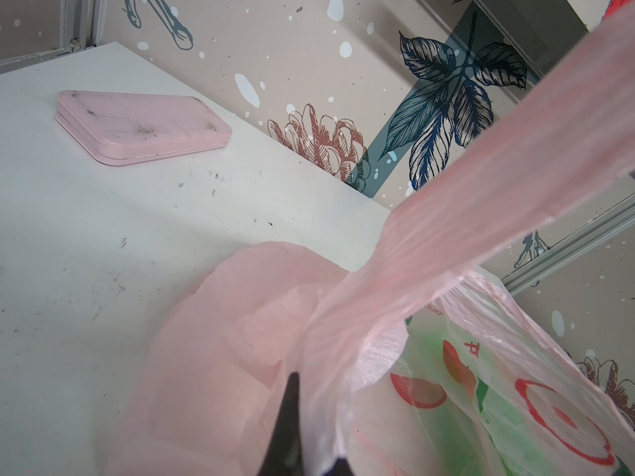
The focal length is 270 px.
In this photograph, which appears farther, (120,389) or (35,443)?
(120,389)

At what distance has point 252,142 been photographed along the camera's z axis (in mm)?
494

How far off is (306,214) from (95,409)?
0.341 metres

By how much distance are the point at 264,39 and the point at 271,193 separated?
0.275 metres

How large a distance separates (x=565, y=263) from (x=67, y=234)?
1.096m

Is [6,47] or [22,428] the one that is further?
[6,47]

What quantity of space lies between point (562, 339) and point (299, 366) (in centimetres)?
95.6

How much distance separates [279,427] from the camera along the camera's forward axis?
0.069 meters

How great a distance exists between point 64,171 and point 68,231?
0.070 m

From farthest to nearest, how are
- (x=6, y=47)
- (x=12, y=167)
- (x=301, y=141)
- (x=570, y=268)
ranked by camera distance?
(x=570, y=268) → (x=301, y=141) → (x=6, y=47) → (x=12, y=167)

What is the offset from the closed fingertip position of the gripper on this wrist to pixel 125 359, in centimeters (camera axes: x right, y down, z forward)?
(-12.9, 3.1, 8.6)

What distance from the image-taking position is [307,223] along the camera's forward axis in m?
0.433

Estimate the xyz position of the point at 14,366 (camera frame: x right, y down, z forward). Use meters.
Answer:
(-0.178, 0.071, 0.147)

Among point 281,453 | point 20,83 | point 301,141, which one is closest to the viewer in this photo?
point 281,453

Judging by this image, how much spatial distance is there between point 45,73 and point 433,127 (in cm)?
65.6

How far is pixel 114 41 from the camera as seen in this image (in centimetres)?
44.6

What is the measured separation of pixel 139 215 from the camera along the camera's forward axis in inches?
10.12

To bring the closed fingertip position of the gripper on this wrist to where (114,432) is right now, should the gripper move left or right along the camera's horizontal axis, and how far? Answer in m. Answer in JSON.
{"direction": "left", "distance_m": 0.117}

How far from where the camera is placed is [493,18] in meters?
0.357

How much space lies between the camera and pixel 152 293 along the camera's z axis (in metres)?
0.220

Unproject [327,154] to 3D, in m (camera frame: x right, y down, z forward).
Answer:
(0.020, -0.180, 0.611)

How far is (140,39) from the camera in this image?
45.0cm

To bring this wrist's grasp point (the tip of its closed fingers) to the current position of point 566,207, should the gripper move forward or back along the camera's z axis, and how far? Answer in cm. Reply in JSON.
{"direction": "back", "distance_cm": 3.8}

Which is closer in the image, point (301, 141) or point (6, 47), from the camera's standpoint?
point (6, 47)

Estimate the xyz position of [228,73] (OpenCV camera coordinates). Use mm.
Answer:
(-172, -296, 497)

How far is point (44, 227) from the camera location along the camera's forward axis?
200mm

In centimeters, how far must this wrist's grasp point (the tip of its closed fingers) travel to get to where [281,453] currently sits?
3.3
